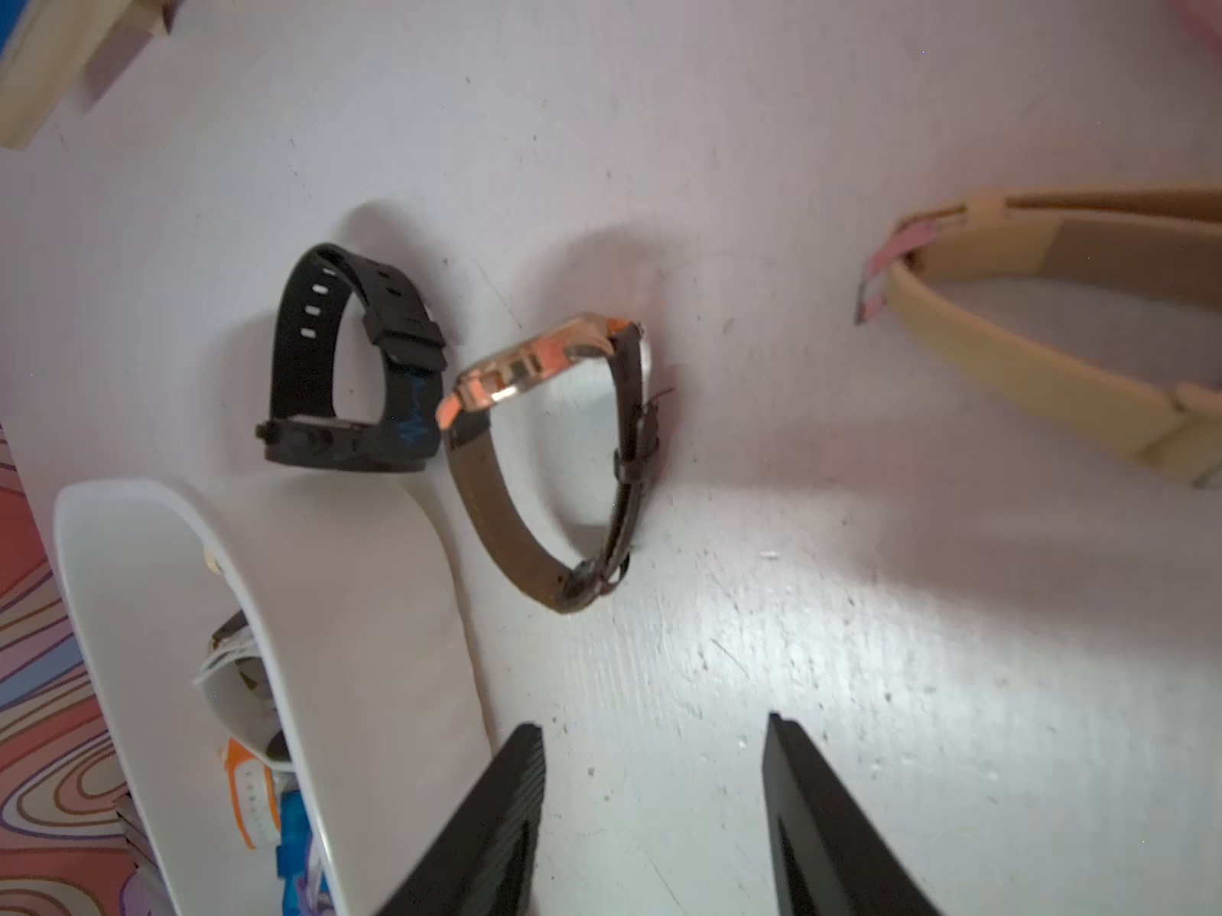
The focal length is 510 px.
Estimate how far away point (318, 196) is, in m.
0.182
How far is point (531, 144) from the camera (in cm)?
13.7
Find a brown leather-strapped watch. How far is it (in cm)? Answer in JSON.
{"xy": [590, 336], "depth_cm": 11.2}
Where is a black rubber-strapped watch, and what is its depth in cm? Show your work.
Location: (315, 441)
Opposite edges: (342, 469), (380, 263)
Size in the image = sqrt((380 - 342)^2 + (469 - 263)^2) = 209 px
Actual size: about 6.0 cm
Depth = focal length * actual size / size in the image = 510 * 6.0 / 209 = 14.6 cm
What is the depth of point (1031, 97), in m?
0.089
